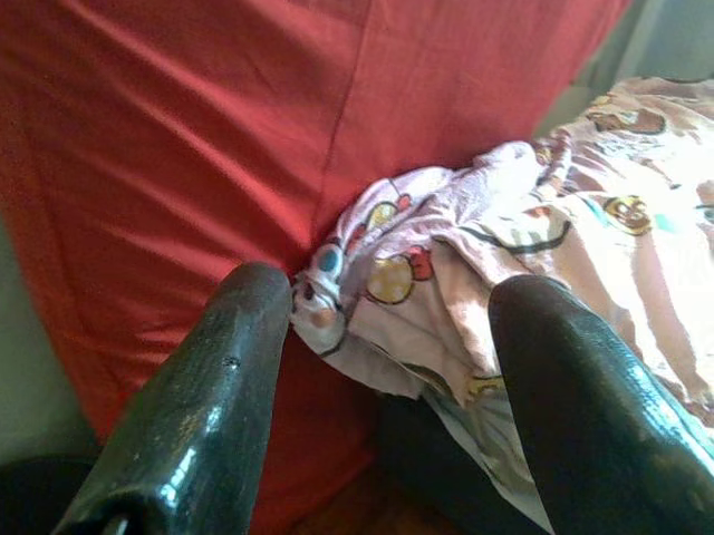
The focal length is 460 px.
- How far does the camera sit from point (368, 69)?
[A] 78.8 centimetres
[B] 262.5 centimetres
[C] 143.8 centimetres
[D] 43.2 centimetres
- [D]
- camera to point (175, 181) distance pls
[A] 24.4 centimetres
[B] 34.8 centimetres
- [B]
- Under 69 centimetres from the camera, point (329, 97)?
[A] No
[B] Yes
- [B]
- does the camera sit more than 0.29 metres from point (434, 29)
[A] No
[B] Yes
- [B]
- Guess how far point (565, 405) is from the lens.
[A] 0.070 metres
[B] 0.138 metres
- [A]
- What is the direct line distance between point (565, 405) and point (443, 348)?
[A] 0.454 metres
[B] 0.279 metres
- [A]
